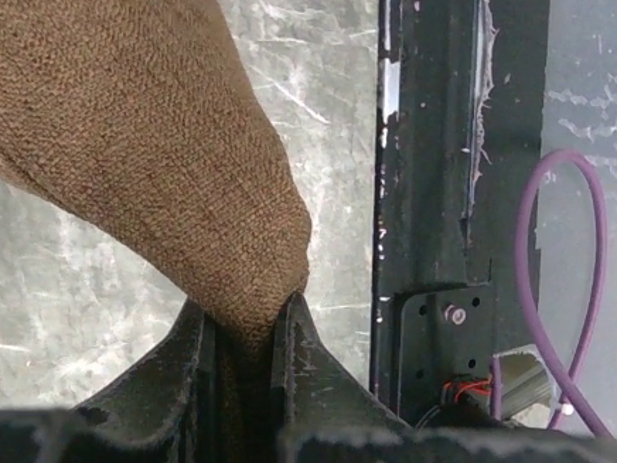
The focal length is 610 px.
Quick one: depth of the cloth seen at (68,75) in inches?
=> 4.3 in
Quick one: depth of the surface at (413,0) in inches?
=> 13.2 in
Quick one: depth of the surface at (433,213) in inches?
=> 14.4 in
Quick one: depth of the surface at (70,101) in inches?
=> 4.3 in
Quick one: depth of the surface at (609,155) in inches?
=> 16.7 in
